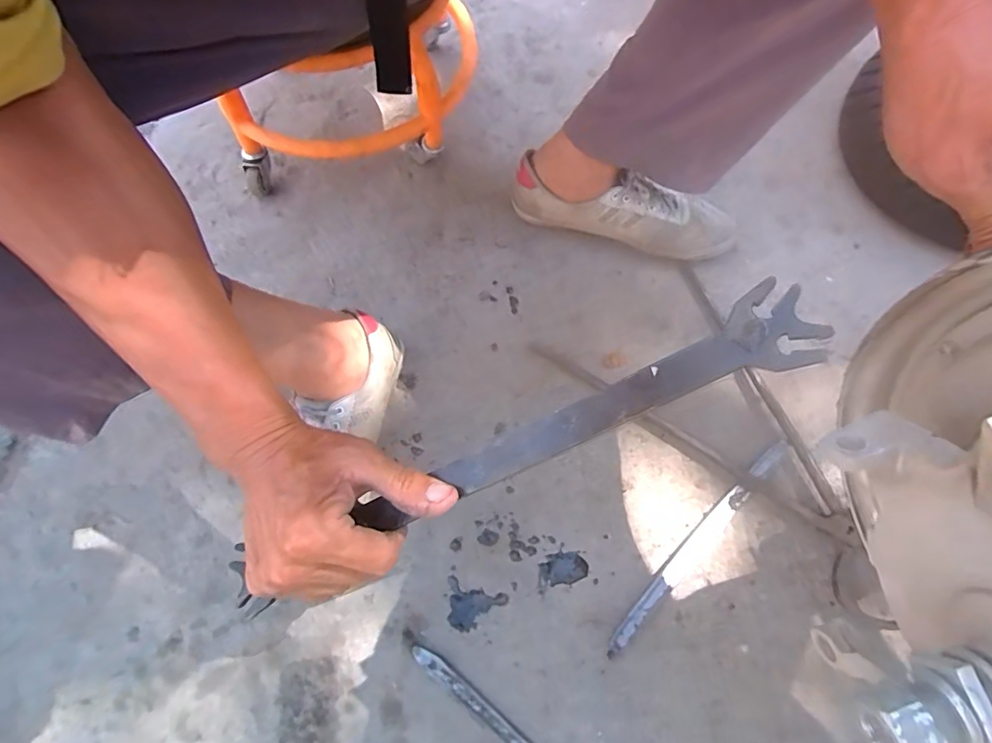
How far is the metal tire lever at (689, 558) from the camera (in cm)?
51.7
